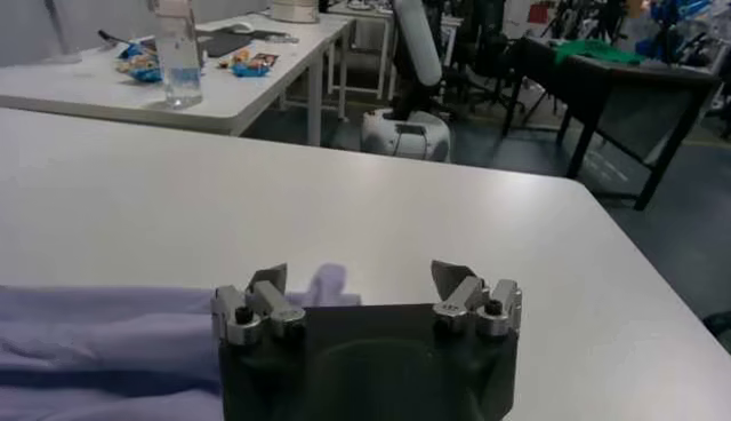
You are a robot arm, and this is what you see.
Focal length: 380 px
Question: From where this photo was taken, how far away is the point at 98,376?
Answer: Roughly 252 mm.

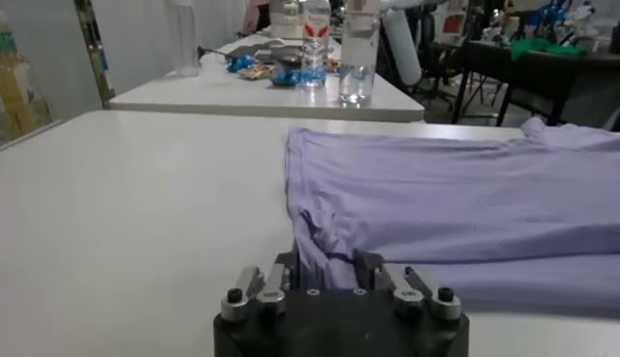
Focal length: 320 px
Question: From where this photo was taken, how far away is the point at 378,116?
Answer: Roughly 541 mm.

